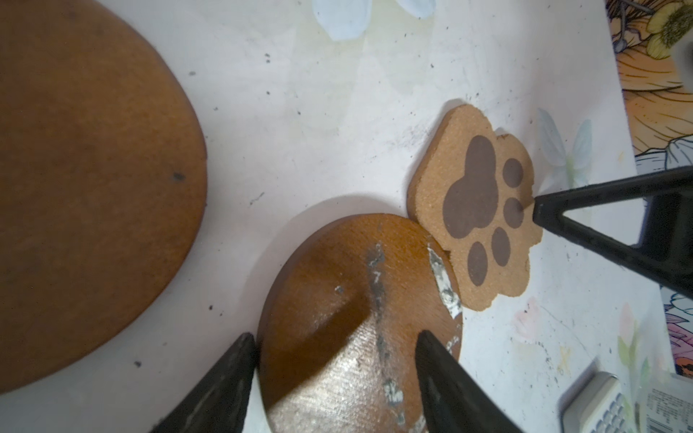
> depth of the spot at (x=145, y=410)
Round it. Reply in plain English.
Maybe 0.08 m.
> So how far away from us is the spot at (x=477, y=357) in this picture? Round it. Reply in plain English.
Around 0.16 m.
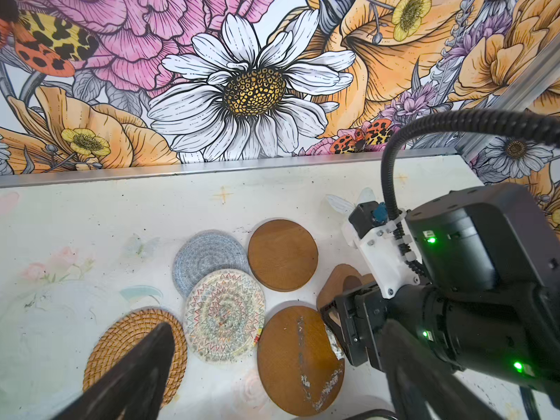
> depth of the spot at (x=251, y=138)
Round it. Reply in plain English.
Maybe 0.46 m.
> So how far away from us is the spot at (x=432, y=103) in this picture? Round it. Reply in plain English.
Around 0.49 m.
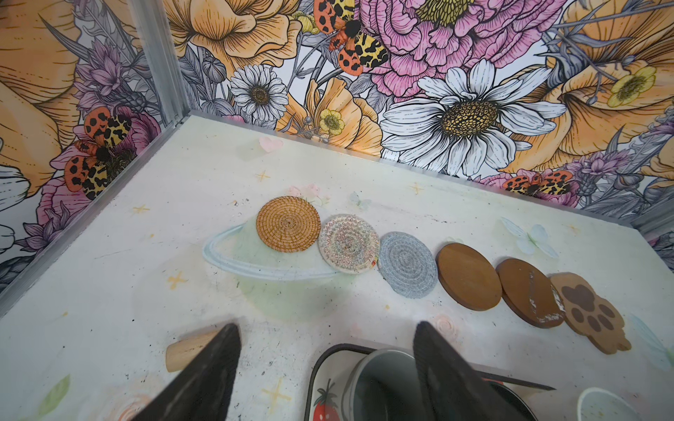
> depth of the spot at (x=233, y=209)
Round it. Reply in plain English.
Maybe 0.40 m.
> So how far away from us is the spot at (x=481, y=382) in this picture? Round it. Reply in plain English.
Around 0.06 m.
